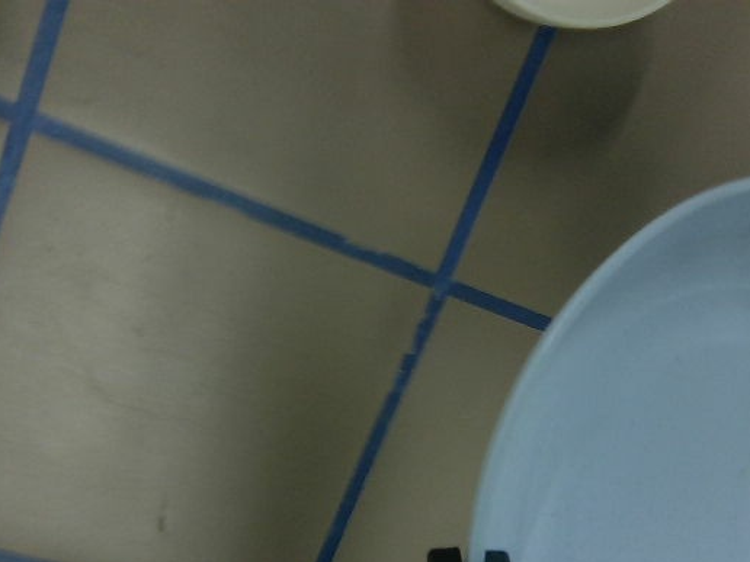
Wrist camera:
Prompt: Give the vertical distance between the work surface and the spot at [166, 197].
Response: 0.0 centimetres

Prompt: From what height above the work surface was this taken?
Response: 39.3 centimetres

